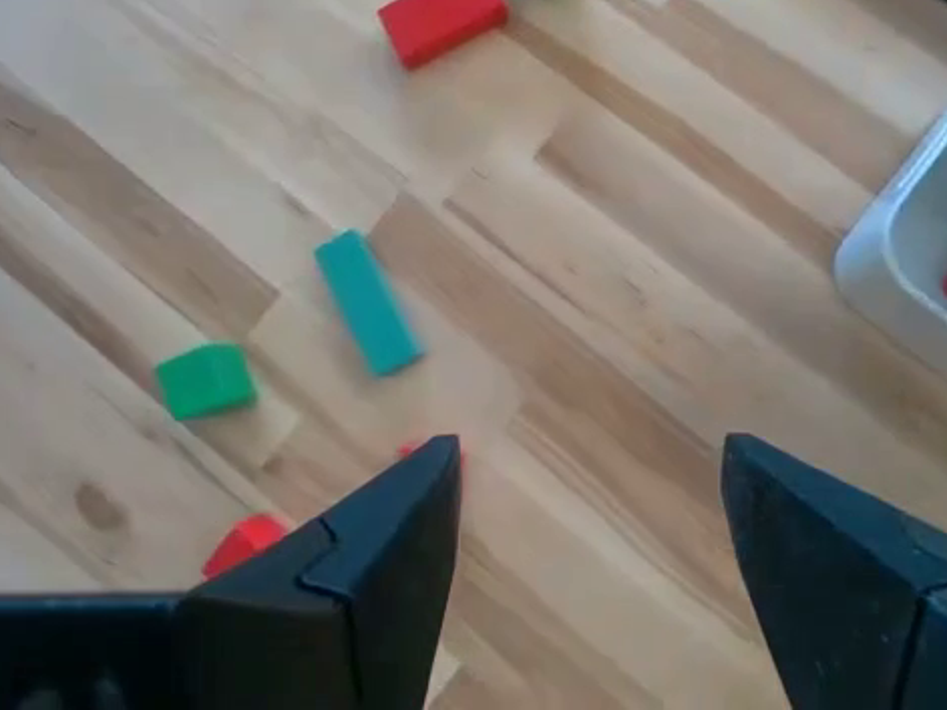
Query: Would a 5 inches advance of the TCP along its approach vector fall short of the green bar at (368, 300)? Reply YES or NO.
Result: YES.
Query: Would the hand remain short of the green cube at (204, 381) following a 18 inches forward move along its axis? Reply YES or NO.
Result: NO.
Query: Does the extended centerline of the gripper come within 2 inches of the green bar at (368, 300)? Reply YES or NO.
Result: NO.
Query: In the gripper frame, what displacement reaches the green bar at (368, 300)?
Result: Left by 3.8 inches, down by 1.4 inches and forward by 8.7 inches.
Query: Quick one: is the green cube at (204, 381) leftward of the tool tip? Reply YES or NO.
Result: YES.
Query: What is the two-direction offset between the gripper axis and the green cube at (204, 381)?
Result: Left by 6.8 inches and down by 2.8 inches.
